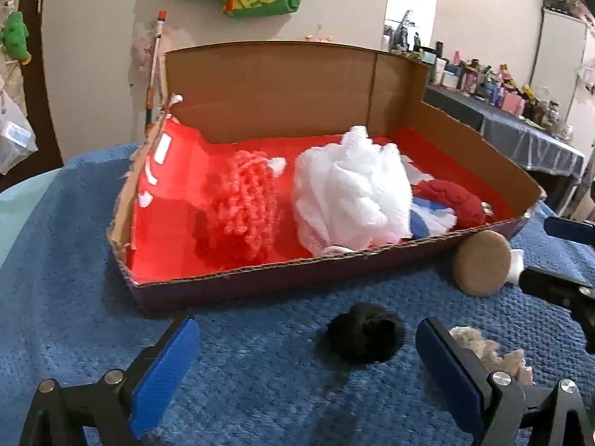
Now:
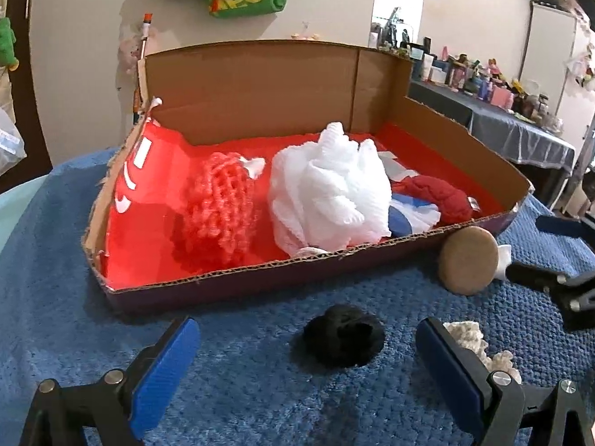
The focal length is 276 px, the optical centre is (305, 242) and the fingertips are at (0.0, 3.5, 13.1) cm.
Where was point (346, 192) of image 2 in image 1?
[370, 194]
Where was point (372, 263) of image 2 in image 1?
[394, 263]
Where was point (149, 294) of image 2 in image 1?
[175, 288]
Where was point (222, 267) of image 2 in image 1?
[249, 264]
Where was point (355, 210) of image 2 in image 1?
[379, 211]
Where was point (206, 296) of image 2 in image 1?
[233, 291]
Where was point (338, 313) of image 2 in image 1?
[363, 311]
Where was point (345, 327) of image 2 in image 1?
[370, 324]
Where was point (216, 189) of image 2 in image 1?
[243, 187]
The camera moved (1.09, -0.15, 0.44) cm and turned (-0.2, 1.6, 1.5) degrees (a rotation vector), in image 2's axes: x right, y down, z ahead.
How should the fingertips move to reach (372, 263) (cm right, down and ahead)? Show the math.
Match in image 1: (394, 263)
Lens distortion: too large to triangulate
Estimated depth: about 18.4 cm
Right of the camera = (x - centre x) * depth / focal length = (372 - 305) * 18.4 / 276 = 4.5 cm
Down from the camera = (y - centre y) * depth / focal length = (263 - 242) * 18.4 / 276 = 1.4 cm
Offset = (right, down, depth) - fingertips = (4.5, 1.4, 18.4) - (0.0, 3.5, 13.1) = (4.5, -2.1, 5.3) cm
Between the fingers? no
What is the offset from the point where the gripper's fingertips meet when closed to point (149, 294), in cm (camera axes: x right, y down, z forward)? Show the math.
Match in image 1: (175, 288)
Lens distortion: too large to triangulate
Estimated depth: about 12.9 cm
Right of the camera: about -8.4 cm
Down from the camera: about 2.8 cm
Offset = (right, down, depth) - fingertips = (-8.4, 2.8, 12.9) - (0.0, 3.5, 13.1) = (-8.4, -0.7, -0.2) cm
Between the fingers? no
